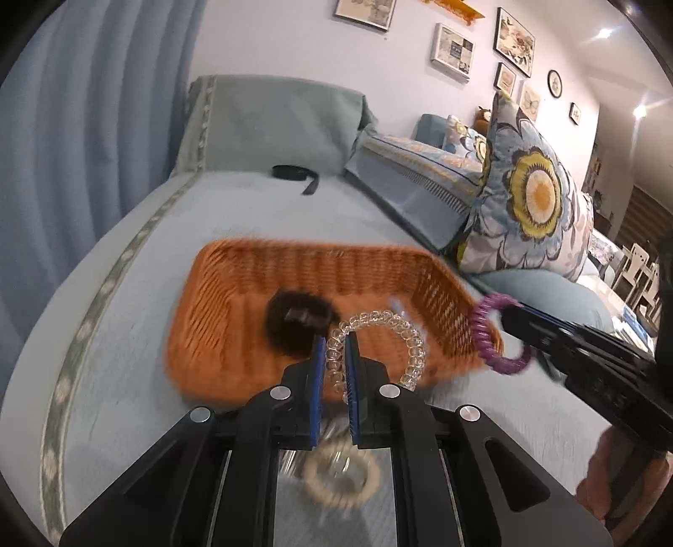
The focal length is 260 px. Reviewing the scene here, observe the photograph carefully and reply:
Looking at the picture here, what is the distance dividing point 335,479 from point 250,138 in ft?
3.658

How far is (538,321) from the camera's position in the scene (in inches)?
4.65

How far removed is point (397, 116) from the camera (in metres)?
1.204

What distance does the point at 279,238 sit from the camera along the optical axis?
0.443 meters

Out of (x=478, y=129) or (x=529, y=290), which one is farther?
(x=478, y=129)

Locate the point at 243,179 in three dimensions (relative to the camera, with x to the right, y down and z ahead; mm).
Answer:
(-317, -339, 805)

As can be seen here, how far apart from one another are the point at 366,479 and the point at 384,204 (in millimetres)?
752

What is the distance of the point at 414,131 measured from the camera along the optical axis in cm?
127.9

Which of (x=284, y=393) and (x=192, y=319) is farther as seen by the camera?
(x=192, y=319)

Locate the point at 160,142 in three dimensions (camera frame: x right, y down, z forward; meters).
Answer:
(-0.705, -0.548, 0.757)

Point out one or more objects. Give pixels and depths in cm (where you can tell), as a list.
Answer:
- purple coil (484,333)
- orange wicker basket (219,312): 23.9 cm
- clear spiral hair tie (400,337)
- dark fuzzy hair tie (290,324)
- black strap (295,173): 93.1 cm
- beige ring-shaped tie (341,480)

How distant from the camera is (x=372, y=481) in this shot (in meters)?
0.149

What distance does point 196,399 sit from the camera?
177 mm

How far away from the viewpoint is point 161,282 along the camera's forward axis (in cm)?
28.8

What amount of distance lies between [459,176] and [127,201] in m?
0.930

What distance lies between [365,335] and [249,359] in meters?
0.119

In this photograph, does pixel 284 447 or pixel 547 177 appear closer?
pixel 284 447

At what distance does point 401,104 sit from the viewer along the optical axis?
3.814 feet
